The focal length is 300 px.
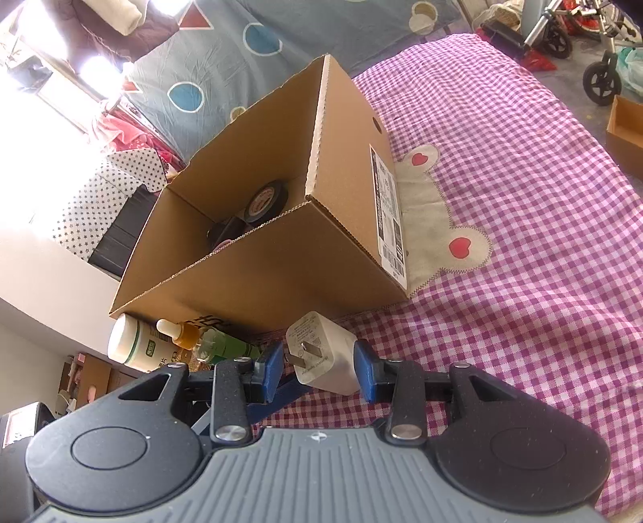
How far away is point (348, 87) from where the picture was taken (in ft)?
0.73

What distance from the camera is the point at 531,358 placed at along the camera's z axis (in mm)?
128

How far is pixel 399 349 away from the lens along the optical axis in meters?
0.18

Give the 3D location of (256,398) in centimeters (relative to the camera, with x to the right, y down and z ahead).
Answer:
(-2.1, 4.1, 9.2)

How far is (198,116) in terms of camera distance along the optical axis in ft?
4.65

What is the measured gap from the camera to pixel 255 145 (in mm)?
323

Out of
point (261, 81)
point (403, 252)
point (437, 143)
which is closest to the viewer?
point (403, 252)

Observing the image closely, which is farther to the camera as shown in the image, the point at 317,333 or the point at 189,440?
the point at 317,333

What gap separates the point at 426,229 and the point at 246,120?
226mm

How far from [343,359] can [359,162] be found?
11.9cm

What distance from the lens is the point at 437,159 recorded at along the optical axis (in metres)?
0.23

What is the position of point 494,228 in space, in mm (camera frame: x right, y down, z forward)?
(117, -31, 176)

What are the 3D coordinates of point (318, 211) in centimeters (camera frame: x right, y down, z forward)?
(0.0, -2.7, 12.6)

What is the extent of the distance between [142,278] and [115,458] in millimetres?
341

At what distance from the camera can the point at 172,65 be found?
113.8 centimetres

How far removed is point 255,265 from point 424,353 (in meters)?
0.11

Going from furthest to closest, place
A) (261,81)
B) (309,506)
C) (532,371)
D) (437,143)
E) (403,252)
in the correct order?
(261,81)
(437,143)
(403,252)
(532,371)
(309,506)

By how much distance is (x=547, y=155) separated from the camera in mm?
164

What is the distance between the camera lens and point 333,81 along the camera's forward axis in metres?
0.20

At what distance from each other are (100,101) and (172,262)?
74.83 inches

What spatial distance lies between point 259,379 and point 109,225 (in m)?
1.22

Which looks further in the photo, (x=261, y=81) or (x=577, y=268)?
(x=261, y=81)

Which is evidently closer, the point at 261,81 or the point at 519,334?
the point at 519,334
